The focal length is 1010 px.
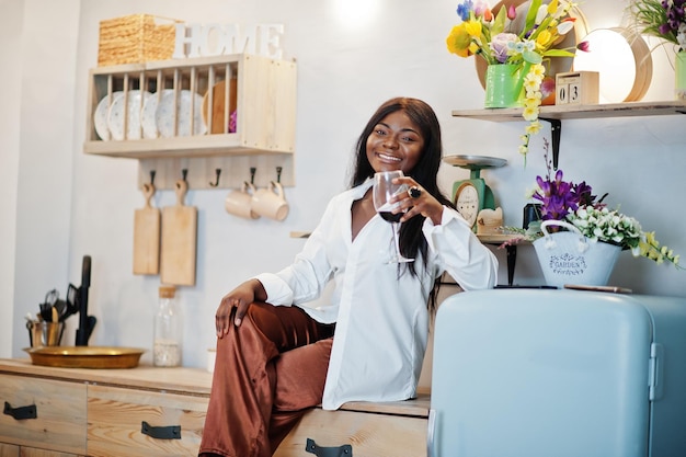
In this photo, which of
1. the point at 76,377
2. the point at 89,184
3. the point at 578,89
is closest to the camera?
the point at 578,89

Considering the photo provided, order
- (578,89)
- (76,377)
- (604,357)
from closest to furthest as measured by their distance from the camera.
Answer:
(604,357) → (578,89) → (76,377)

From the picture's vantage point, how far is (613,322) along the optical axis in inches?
89.0

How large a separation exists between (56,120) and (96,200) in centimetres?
39

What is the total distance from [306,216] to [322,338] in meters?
0.63

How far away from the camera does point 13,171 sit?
13.8 feet

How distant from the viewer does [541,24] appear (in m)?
2.83

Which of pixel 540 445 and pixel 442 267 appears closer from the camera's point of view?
pixel 540 445

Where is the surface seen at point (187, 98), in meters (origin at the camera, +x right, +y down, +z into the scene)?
(-0.56, -0.47, 3.65)

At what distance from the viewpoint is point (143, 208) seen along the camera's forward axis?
3996 millimetres

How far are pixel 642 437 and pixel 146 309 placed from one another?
2.28 metres

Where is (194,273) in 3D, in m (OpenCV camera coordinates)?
(-0.56, 0.17, 3.84)

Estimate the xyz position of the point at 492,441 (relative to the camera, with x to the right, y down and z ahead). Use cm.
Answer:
(36, 51, 243)

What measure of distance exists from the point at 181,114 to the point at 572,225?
1.62 m

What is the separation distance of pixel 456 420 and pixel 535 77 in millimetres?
977

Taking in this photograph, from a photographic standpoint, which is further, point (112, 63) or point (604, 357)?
point (112, 63)

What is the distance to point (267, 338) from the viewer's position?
111 inches

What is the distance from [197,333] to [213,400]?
1139 millimetres

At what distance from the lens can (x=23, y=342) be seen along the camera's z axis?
421 cm

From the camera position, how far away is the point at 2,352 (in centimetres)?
423

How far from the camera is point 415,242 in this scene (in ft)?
9.20

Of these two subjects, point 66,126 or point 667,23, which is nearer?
point 667,23

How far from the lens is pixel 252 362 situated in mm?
2756
